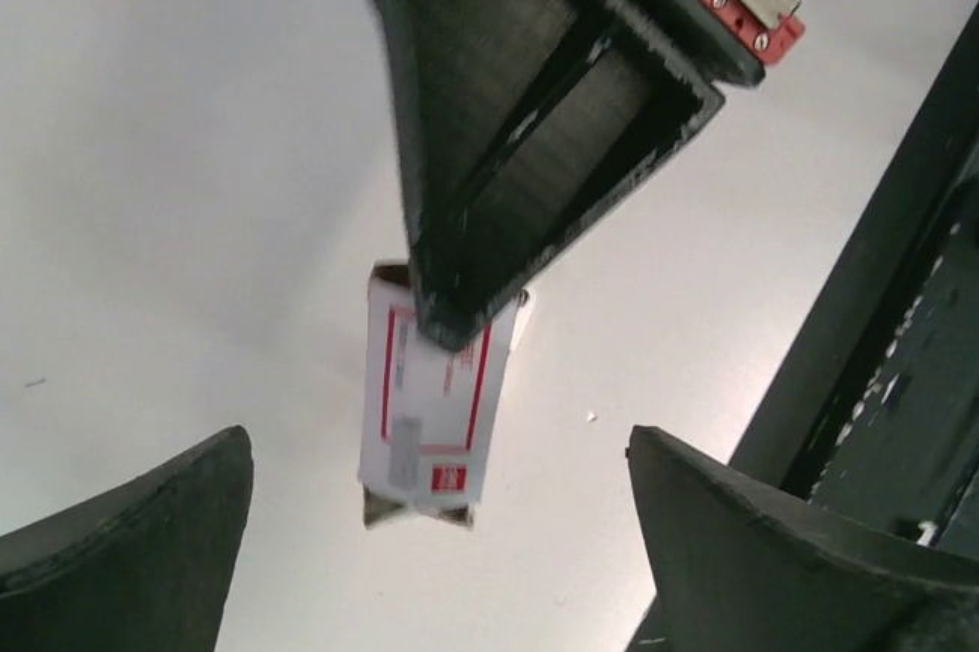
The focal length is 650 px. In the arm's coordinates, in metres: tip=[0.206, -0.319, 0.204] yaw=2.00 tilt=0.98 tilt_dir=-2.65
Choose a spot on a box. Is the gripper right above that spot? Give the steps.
Box: pixel (433, 390)
Going straight down, the gripper lands at: (453, 440)
Offset right in the image ≈ -0.005 m
Offset up in the image ≈ 0.013 m
Image right, in the arm's axes = (cos(yaw), sin(yaw)) = (cos(2.00), sin(2.00)) = (-0.416, 0.909)
Image up, in the arm's axes = (-sin(yaw), cos(yaw)) = (-0.909, -0.416)
Move = offset right * image right + offset up * image up = -0.005 * (-0.416, 0.909) + 0.013 * (-0.909, -0.416) = (-0.010, -0.010) m
Target = tip + move = (0.206, -0.319) + (-0.010, -0.010) = (0.196, -0.329) m
Distance to move = sqrt((-0.010)^2 + (-0.010)^2) = 0.014 m
Lined up (within 0.02 m)? 0.014 < 0.02, so yes
